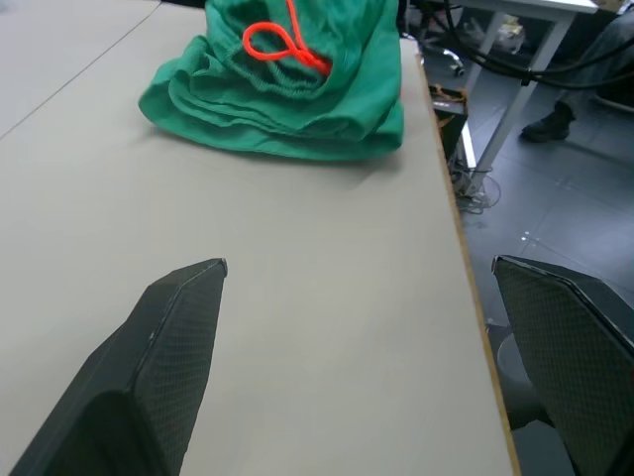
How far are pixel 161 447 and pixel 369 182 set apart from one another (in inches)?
10.93

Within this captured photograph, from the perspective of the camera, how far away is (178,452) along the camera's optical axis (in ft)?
0.223

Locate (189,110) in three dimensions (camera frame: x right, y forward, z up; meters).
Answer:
(-0.106, 0.323, 0.106)

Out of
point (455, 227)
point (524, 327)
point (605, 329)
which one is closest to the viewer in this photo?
point (605, 329)

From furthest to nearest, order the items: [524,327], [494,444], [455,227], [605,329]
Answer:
[455,227] → [494,444] → [524,327] → [605,329]

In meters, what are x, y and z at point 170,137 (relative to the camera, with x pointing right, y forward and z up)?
(-0.127, 0.337, 0.087)

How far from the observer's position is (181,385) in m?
0.070

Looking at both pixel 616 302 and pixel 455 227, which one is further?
pixel 455 227

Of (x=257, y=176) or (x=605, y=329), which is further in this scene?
(x=257, y=176)

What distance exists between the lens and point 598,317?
0.066 m

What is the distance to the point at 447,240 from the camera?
289mm

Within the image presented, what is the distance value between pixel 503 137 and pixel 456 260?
1067 millimetres

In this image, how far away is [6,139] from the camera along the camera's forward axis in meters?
0.319

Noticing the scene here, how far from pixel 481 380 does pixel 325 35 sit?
0.981ft

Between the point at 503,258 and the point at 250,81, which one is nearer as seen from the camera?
the point at 503,258

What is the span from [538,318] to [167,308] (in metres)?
0.075

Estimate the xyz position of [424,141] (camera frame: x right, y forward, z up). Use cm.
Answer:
(10.4, 37.4, 9.3)

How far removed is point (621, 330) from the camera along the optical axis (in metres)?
0.062

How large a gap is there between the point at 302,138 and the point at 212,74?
0.093 meters

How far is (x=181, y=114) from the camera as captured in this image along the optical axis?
1.107 feet

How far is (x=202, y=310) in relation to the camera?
0.083m

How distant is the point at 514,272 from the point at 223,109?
289mm

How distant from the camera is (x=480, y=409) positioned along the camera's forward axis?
7.90 inches
